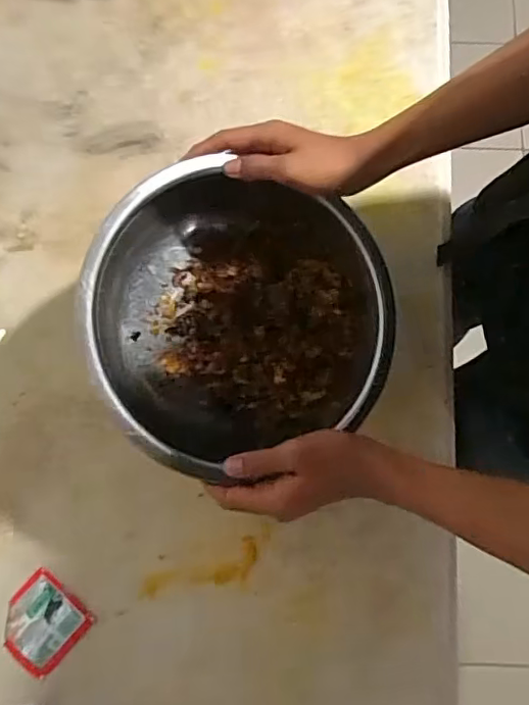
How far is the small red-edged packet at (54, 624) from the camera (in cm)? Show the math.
Edge pixels: (75, 594), (12, 658)
Physical size ≈ 9.3 cm
Size in pixels = √((75 - 12)² + (658 - 594)²) = 90 px
Focal length ≈ 570 px
Depth = focal length · physical size / size in pixels = 570 · 9.3 / 90 = 58.9 cm
